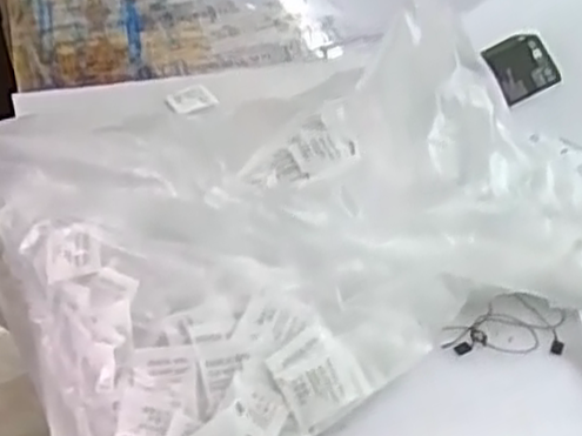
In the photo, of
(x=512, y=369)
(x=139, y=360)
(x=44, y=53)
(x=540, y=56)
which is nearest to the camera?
(x=139, y=360)

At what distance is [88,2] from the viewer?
1.076 meters

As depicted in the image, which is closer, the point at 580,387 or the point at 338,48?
the point at 580,387

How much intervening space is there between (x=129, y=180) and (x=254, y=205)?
127 mm

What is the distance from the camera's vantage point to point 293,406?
0.514 meters

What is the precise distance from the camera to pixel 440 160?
0.695 meters

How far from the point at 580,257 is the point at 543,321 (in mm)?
51

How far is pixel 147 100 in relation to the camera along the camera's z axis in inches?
34.78

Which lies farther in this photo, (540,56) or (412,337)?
(540,56)

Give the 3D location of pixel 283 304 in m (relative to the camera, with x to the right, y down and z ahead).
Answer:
(-0.004, 0.052, 0.528)

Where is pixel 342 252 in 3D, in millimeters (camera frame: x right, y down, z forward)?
(31, 21, 534)

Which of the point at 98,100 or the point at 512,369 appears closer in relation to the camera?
the point at 512,369

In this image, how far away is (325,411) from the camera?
52.0 cm

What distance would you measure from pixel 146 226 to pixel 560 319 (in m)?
0.287

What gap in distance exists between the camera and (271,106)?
0.766 m

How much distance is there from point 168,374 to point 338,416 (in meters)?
0.104

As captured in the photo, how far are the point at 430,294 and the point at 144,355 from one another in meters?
0.183

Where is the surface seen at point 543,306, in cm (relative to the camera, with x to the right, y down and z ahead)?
(17.3, 6.0, 60.5)

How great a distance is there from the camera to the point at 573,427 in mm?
532

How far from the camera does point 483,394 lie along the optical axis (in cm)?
55.4

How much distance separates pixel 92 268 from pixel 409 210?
0.233 metres

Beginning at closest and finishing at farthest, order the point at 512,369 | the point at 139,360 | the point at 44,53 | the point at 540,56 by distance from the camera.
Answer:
the point at 139,360, the point at 512,369, the point at 540,56, the point at 44,53

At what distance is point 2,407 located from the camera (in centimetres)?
120.3
